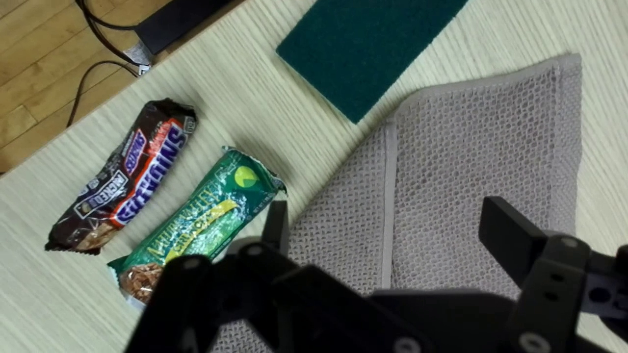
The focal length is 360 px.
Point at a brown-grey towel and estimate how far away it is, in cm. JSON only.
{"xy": [441, 147], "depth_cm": 25.8}
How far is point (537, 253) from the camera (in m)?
0.118
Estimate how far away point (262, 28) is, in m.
0.233
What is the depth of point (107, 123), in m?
0.237
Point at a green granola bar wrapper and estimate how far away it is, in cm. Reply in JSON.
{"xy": [210, 211], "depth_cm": 23.2}
